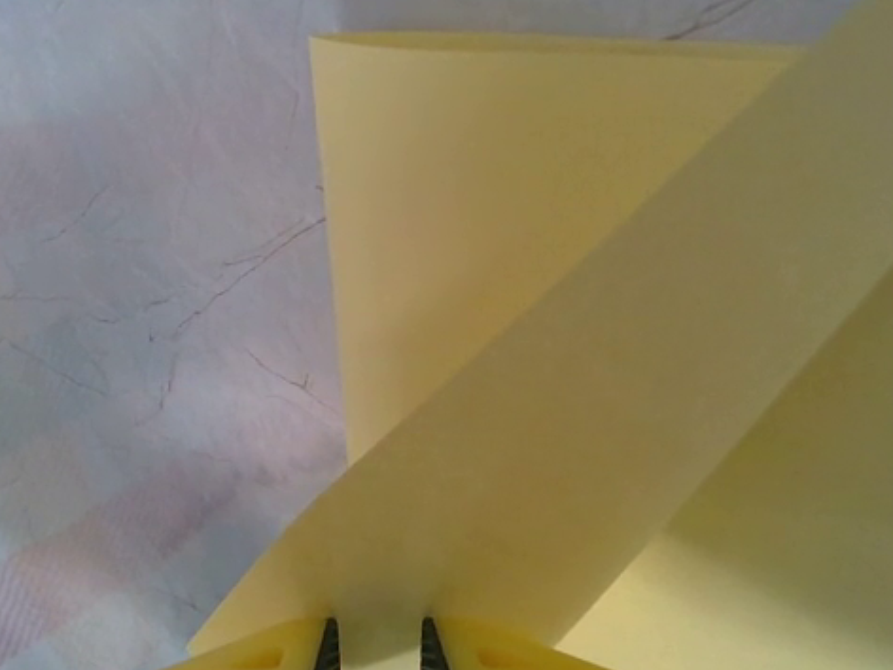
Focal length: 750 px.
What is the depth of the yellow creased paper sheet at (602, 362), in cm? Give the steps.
Real size ~ 6.2 cm
Edge pixels: (543, 42), (637, 550)
Apparent size = sqrt((637 - 543)**2 + (550 - 42)**2) = 517 px
Depth = focal length * real size / apparent size = 750 * 6.2 / 517 = 9.0 cm
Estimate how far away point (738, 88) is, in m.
0.07
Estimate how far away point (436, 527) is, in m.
0.09
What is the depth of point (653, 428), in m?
0.09
